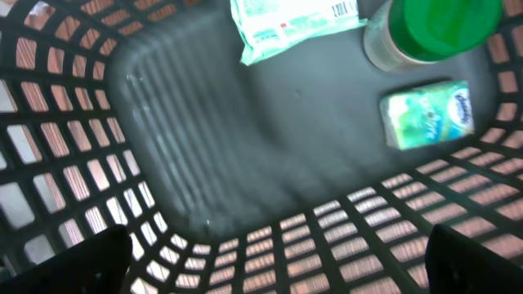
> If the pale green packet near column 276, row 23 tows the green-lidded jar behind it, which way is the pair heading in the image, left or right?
left
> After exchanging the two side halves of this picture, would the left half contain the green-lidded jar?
yes
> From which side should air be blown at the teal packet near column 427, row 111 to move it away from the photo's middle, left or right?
left
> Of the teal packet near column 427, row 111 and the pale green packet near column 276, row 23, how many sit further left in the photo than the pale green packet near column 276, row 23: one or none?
none
